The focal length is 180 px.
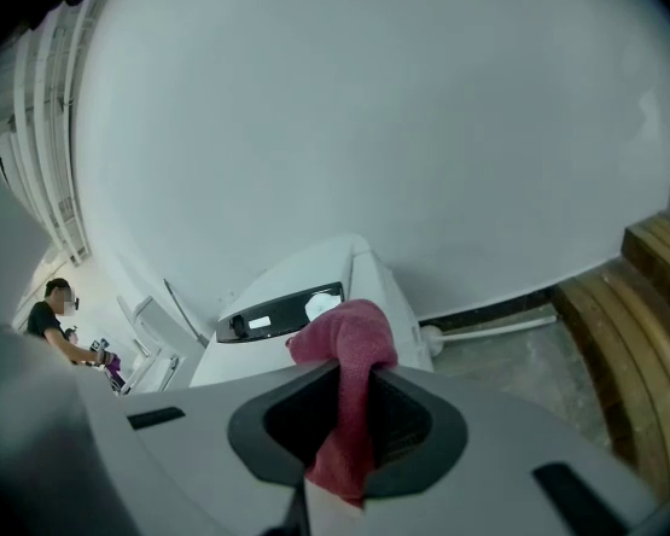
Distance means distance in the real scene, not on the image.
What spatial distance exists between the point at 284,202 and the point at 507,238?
1.896 ft

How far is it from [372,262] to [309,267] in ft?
0.339

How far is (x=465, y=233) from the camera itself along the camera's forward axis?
37.1 cm

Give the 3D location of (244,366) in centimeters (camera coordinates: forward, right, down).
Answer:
(21.6, -12.4, 13.1)

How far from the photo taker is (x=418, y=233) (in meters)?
0.408

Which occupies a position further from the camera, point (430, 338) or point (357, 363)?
point (430, 338)

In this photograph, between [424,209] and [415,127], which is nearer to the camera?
[415,127]

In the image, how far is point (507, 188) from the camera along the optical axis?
28.0 centimetres

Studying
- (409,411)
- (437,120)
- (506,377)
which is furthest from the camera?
(506,377)

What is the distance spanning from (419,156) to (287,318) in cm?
37.8

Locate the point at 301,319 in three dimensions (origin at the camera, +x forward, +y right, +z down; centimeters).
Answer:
(20.5, -4.0, 5.9)

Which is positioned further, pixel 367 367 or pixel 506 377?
pixel 506 377

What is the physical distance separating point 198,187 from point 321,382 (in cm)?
69.7

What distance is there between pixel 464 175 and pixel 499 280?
31.9 centimetres

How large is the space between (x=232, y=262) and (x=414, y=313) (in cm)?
68.7

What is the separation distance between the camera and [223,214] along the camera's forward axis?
1.779 ft

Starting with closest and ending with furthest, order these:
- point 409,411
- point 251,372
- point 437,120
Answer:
point 409,411
point 251,372
point 437,120

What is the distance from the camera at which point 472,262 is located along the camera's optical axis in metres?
0.403

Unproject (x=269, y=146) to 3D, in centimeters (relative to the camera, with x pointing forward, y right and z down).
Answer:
(38.5, -16.0, -29.0)

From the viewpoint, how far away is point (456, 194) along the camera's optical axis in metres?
0.330

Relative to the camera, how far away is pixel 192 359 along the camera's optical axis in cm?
73.8

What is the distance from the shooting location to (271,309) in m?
0.234

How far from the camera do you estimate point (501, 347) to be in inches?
15.57
